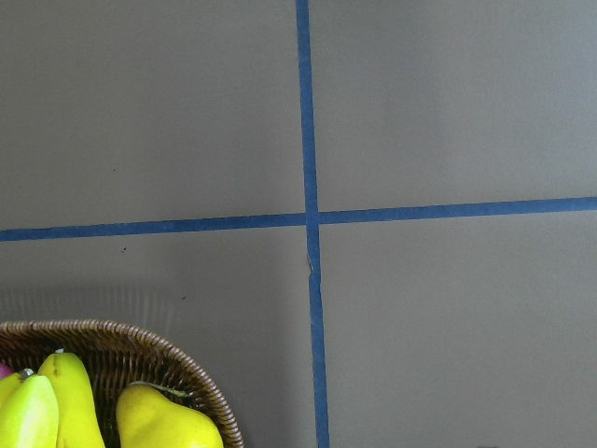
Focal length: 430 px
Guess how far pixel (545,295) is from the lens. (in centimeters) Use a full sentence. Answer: The depth of pixel (545,295) is 33.2 cm.
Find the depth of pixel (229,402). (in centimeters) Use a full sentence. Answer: In camera coordinates, pixel (229,402) has a depth of 35.0 cm.
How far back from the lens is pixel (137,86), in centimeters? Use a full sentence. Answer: In camera coordinates, pixel (137,86) has a depth of 36.2 cm.
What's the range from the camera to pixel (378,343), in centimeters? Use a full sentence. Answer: The z-distance from the camera to pixel (378,343) is 34.2 cm.
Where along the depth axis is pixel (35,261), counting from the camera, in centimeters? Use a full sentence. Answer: Pixel (35,261) appears at a camera distance of 36.6 cm.
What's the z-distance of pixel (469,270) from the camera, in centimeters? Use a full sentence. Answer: As far as I can tell, pixel (469,270) is 33.7 cm from the camera.
